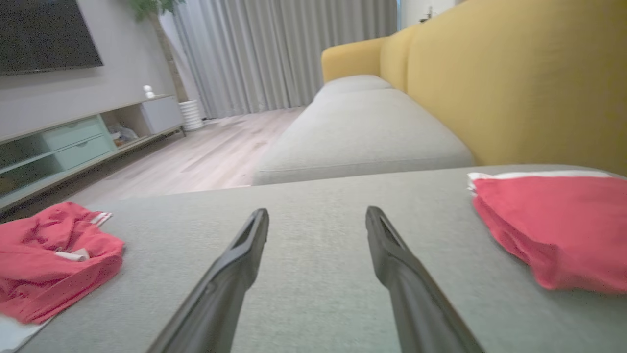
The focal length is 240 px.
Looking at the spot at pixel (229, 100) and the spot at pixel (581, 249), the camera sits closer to the spot at pixel (581, 249).
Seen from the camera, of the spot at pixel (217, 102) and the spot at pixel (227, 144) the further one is the spot at pixel (217, 102).
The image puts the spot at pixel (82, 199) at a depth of 1.59 metres.
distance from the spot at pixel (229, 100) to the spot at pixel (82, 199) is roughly 2.51 metres
